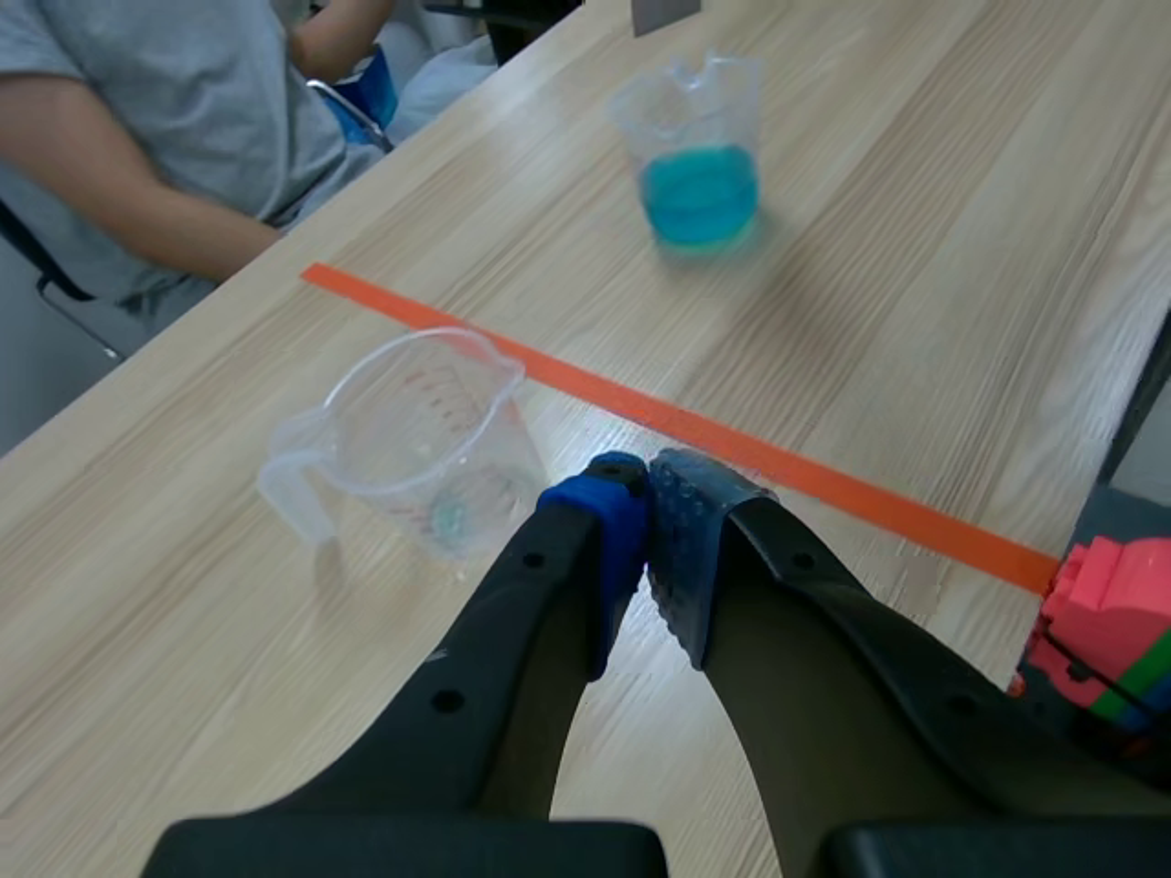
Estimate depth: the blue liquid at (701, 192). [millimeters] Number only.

442

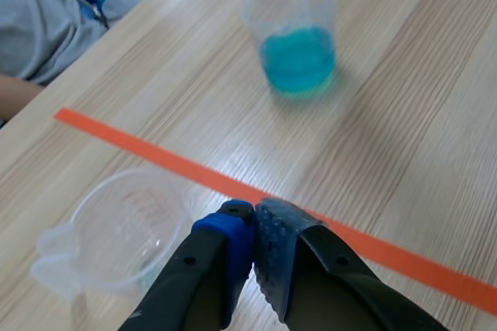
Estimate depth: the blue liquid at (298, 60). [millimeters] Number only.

393

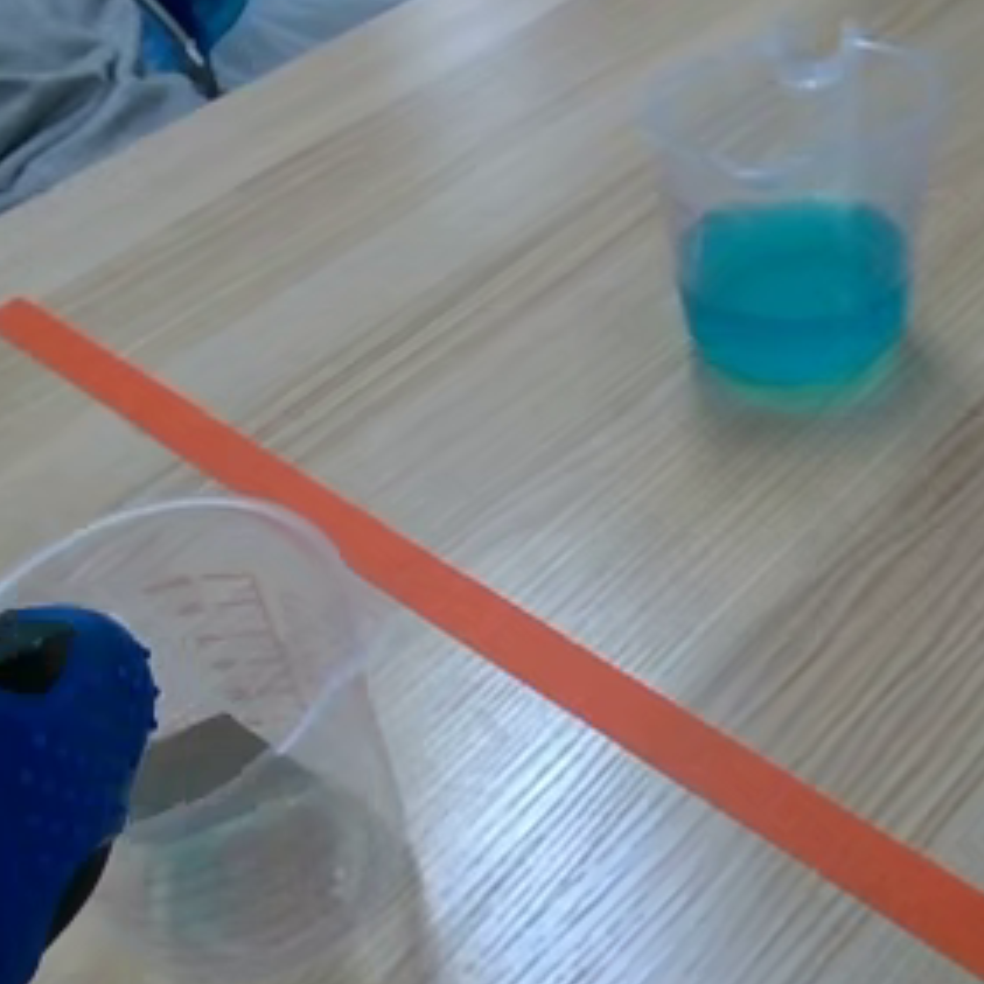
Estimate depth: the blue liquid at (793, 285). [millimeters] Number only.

424

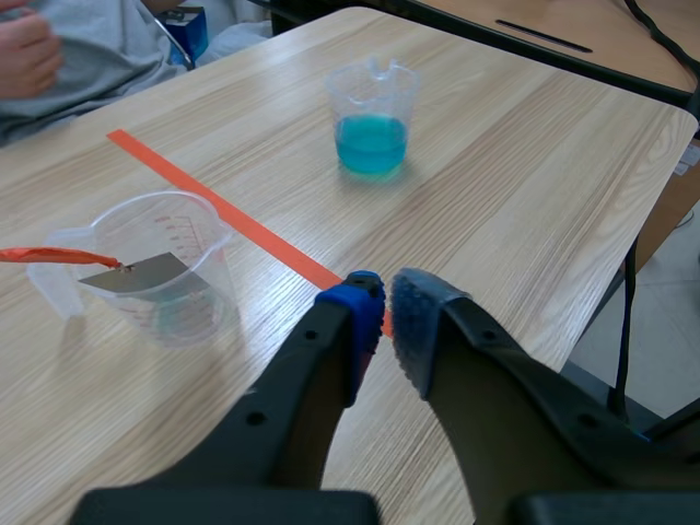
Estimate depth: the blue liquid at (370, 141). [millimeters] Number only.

424

